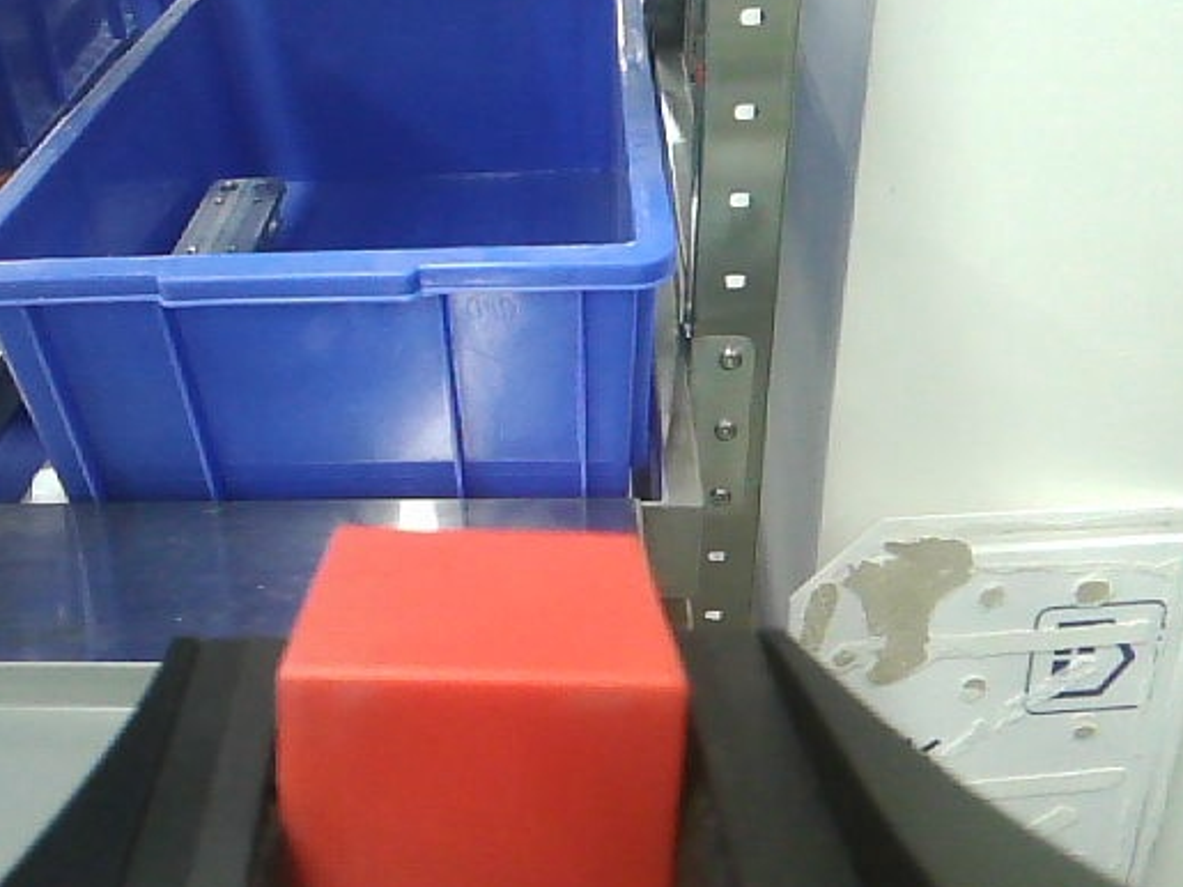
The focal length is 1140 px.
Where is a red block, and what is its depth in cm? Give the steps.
Location: (476, 718)
Opposite edges: (276, 760), (683, 760)
Size in pixels = 683 − 276 = 407 px
True size ≈ 3.1 cm
Depth = focal length × true size ÷ size in pixels = 1140 × 3.1 ÷ 407 = 8.7 cm
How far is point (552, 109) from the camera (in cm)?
90.8
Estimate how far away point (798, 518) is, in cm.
84.8
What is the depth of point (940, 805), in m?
0.080
